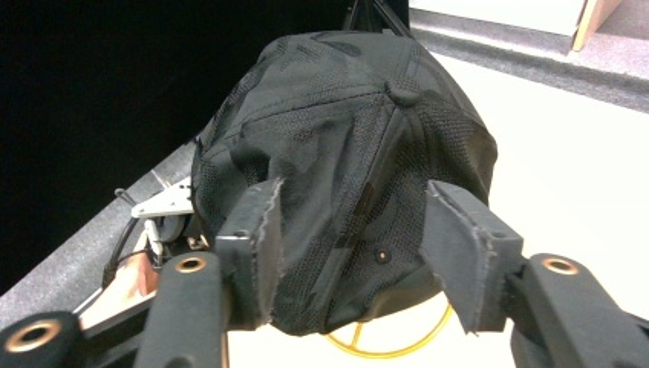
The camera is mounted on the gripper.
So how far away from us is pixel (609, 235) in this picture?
314 millimetres

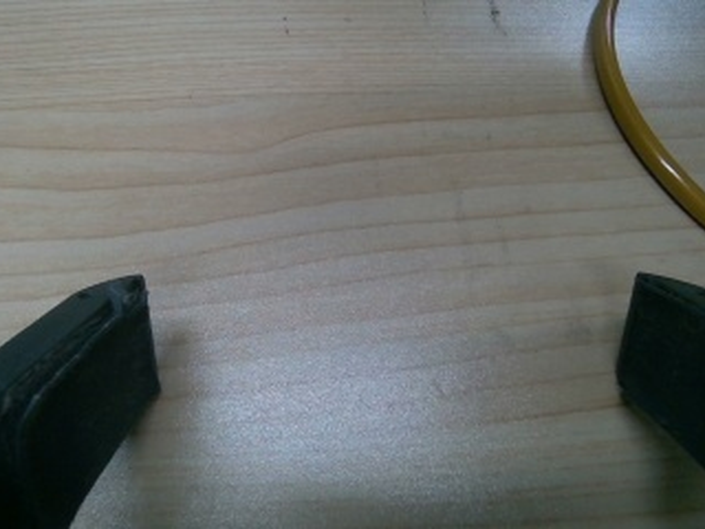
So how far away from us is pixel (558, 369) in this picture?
110 millimetres

